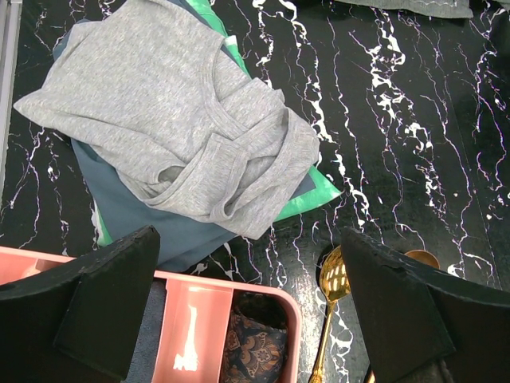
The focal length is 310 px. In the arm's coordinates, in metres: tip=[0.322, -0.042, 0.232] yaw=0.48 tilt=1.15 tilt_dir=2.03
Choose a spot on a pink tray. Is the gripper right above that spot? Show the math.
Pink tray: pixel (279, 291)
Going straight down, the gripper lands at: (243, 264)
Error right in the image ≈ 0.030 m
Error up in the image ≈ -0.028 m
Image right, in the arm's axes = (cos(yaw), sin(yaw)) = (cos(0.48), sin(0.48)) = (0.887, 0.462)
Image up, in the arm's axes = (-sin(yaw), cos(yaw)) = (-0.462, 0.887)
Move = error right * image right + error up * image up = 0.030 * (0.887, 0.462) + (-0.028) * (-0.462, 0.887) = (0.040, -0.011) m
Goal = tip + move = (0.322, -0.042) + (0.040, -0.011) = (0.362, -0.053) m
Distance to move = sqrt(0.040^2 + (-0.011)^2) = 0.041 m
Lined up (within 0.02 m)? 0.041 >= 0.02, so no
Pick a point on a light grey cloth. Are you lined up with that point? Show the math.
Light grey cloth: pixel (175, 120)
Going straight down, the gripper lands at: (243, 264)
Error right in the image ≈ -0.082 m
Error up in the image ≈ 0.155 m
Image right, in the arm's axes = (cos(yaw), sin(yaw)) = (cos(0.48), sin(0.48)) = (0.887, 0.462)
Image up, in the arm's axes = (-sin(yaw), cos(yaw)) = (-0.462, 0.887)
Move = error right * image right + error up * image up = -0.082 * (0.887, 0.462) + 0.155 * (-0.462, 0.887) = (-0.144, 0.100) m
Goal = tip + move = (0.322, -0.042) + (-0.144, 0.100) = (0.178, 0.058) m
Distance to move = sqrt((-0.144)^2 + 0.100^2) = 0.175 m
Lined up (within 0.02 m)? 0.175 >= 0.02, so no
